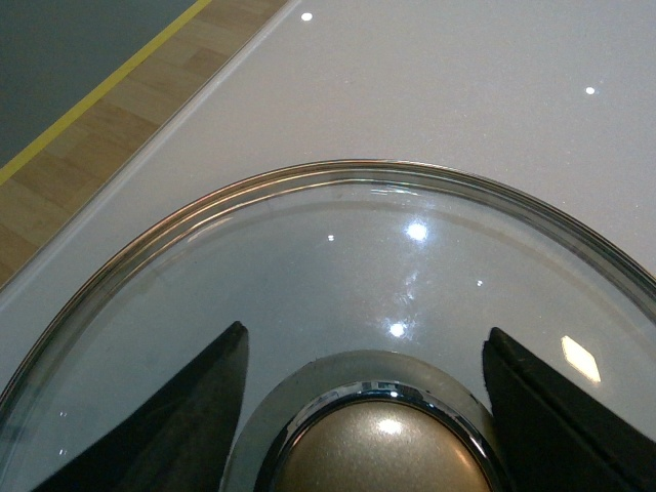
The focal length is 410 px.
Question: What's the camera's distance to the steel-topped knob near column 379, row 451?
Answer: Roughly 69 mm from the viewpoint.

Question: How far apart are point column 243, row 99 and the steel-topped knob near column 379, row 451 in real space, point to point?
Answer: That's roughly 196 mm.

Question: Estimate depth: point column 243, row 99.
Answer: 218 mm, roughly.

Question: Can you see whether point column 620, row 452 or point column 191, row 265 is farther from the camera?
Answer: Point column 191, row 265 is the more distant one.

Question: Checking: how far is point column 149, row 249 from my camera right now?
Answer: It's about 172 mm away.

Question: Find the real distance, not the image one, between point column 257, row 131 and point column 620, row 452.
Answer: My estimate is 187 mm.

